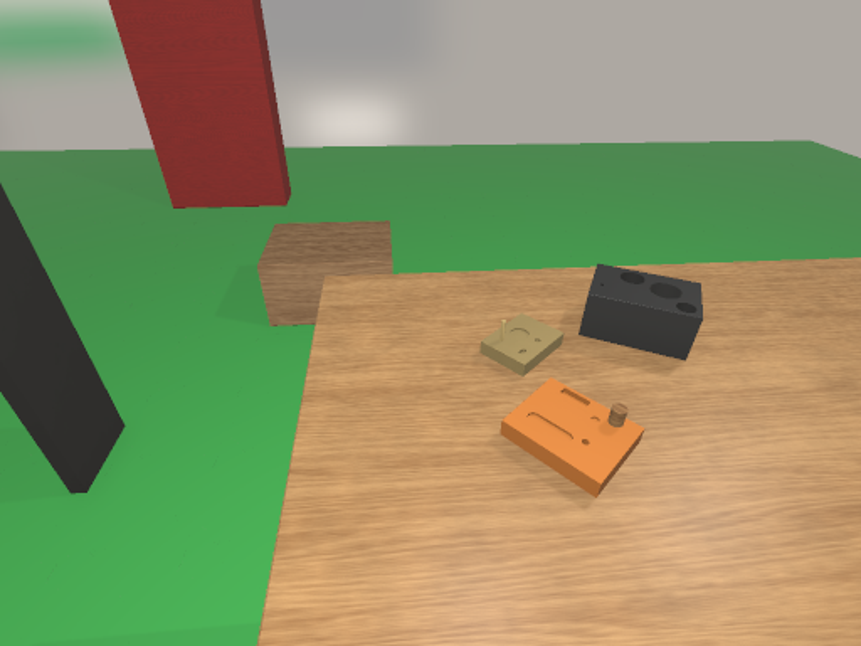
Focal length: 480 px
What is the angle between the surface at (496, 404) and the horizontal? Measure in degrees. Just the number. 0
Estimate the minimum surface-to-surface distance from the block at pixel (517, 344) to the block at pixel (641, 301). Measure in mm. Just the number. 40
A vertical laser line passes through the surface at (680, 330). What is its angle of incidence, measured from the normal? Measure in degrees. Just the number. 90
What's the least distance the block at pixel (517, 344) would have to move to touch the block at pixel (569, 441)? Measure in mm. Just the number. 39
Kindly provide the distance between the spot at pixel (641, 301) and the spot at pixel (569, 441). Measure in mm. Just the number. 258
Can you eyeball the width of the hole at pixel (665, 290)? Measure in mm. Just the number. 46
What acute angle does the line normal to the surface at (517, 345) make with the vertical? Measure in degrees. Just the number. 3
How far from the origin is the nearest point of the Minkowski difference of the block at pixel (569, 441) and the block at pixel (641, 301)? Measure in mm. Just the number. 144
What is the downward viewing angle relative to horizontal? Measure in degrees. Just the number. 35
